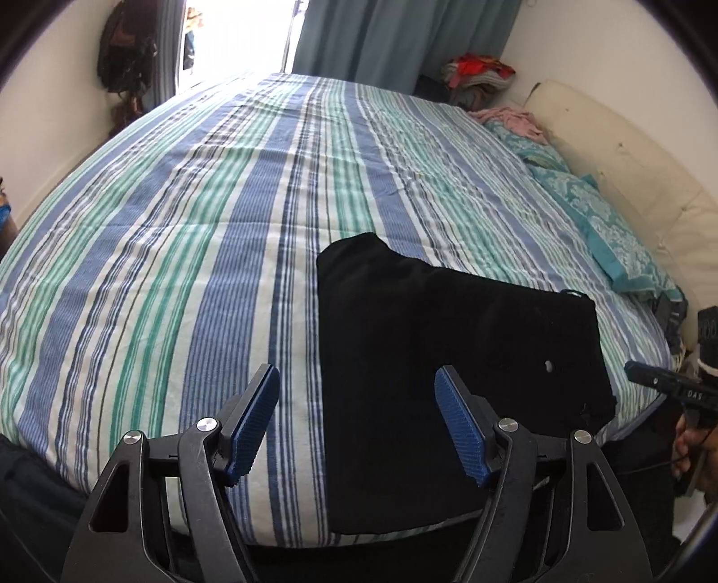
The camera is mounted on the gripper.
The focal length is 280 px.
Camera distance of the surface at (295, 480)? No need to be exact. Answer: about 16 cm
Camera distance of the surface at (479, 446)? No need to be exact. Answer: about 7 cm
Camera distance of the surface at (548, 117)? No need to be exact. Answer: about 103 cm
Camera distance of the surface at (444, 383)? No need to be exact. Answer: about 10 cm
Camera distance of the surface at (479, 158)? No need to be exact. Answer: about 80 cm
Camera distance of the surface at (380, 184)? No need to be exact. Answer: about 47 cm
